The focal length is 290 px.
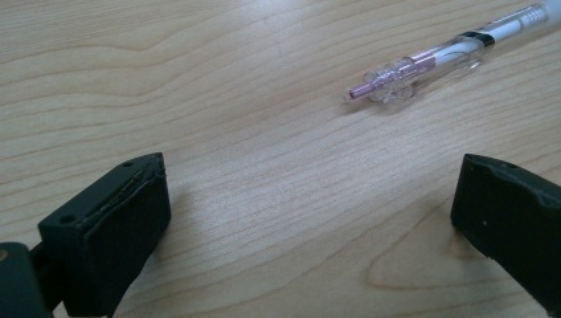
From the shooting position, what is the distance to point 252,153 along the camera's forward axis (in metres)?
0.10

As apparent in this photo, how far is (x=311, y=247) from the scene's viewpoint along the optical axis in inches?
3.61

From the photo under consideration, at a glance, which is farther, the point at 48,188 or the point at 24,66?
the point at 24,66

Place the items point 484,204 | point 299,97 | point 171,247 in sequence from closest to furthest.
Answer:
point 484,204 → point 171,247 → point 299,97

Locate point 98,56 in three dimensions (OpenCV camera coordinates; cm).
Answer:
(-8.0, -4.5, 12.5)

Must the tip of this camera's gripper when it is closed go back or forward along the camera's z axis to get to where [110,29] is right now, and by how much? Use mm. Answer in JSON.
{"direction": "forward", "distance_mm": 18}

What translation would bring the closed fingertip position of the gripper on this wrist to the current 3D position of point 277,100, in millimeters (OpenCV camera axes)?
(-11, -31, 1)

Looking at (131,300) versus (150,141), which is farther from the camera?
(150,141)

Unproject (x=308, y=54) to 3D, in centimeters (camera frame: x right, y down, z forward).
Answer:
(1.2, -4.5, 12.4)

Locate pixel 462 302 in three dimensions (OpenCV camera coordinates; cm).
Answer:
(5.4, 4.3, 8.5)

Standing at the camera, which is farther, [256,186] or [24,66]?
[24,66]

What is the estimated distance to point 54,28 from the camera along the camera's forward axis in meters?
0.13

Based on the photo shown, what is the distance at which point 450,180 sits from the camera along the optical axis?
10.0cm

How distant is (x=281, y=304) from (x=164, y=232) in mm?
44

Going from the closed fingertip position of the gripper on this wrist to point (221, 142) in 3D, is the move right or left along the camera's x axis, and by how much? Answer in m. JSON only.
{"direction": "left", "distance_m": 0.032}

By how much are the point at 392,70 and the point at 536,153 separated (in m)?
0.06

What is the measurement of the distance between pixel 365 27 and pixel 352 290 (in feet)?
0.36

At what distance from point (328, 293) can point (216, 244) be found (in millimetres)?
38

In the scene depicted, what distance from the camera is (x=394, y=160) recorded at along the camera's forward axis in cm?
10.4

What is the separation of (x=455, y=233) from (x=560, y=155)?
53 millimetres

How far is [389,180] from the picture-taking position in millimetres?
101

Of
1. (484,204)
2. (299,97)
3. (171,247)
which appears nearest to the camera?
(484,204)

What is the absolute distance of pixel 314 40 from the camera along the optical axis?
0.13 meters

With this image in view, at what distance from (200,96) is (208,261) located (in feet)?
0.21

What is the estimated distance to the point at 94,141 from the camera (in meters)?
0.11

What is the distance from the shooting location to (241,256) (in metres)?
0.09

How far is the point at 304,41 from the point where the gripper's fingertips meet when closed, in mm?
61
